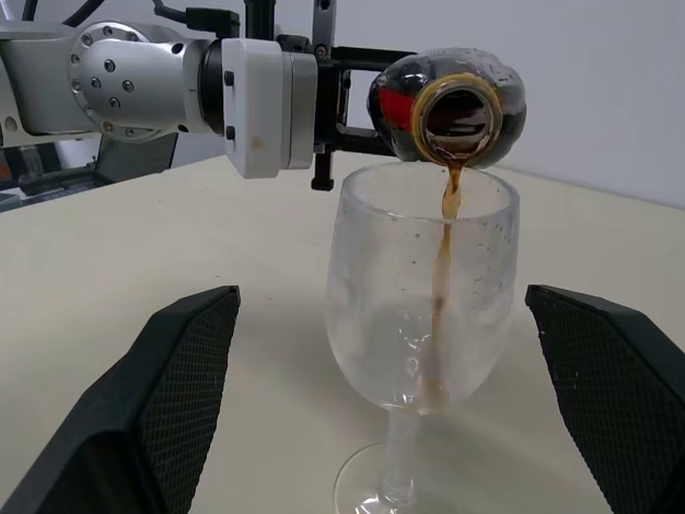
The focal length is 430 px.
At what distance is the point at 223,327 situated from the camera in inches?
3.62

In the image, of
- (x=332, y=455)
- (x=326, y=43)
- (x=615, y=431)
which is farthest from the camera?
(x=332, y=455)

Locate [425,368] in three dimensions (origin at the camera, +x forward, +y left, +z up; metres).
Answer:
(0.165, -0.032, -0.043)

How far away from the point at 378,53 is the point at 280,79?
0.191 ft

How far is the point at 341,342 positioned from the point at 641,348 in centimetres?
12.1

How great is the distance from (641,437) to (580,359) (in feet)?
0.062

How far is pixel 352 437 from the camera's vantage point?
270 mm

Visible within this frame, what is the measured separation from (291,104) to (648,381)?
0.155 m

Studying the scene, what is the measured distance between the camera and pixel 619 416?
7.0 cm

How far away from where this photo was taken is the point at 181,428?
0.222 ft

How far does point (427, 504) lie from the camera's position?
0.764 ft

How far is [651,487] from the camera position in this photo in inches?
2.48

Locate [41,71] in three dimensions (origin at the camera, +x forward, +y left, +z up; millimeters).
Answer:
(223, 159, 98)

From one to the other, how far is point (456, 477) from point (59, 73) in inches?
12.28

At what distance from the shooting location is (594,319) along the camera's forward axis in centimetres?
7.8

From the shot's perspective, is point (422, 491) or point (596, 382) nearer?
point (596, 382)

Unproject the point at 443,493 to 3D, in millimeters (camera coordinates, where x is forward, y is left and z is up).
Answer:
(238, -56, -132)

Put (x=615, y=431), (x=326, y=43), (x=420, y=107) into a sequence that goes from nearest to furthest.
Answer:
(x=615, y=431) → (x=420, y=107) → (x=326, y=43)

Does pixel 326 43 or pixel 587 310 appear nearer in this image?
pixel 587 310

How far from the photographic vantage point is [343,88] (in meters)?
0.204

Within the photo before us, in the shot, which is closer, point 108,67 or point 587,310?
point 587,310

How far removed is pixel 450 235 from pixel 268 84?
0.092 meters

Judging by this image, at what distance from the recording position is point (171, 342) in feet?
0.226
